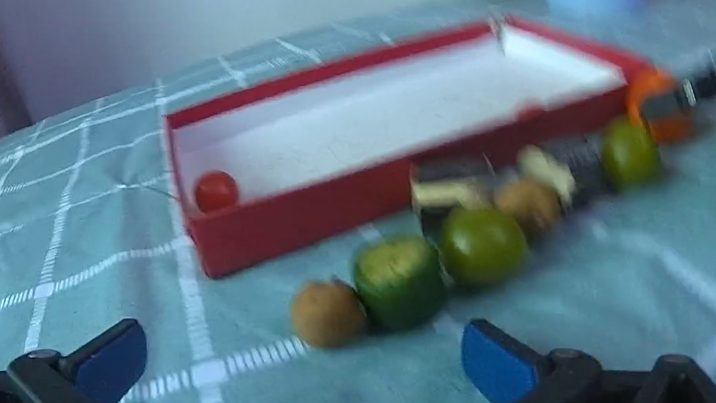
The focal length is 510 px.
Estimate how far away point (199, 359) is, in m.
0.195
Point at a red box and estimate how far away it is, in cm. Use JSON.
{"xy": [317, 146], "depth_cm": 34.8}
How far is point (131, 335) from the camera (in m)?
0.127
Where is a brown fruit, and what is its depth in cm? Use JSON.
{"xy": [325, 312], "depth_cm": 17.6}
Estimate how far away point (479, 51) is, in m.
0.442
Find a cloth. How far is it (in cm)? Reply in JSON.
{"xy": [48, 235], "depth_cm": 32.4}
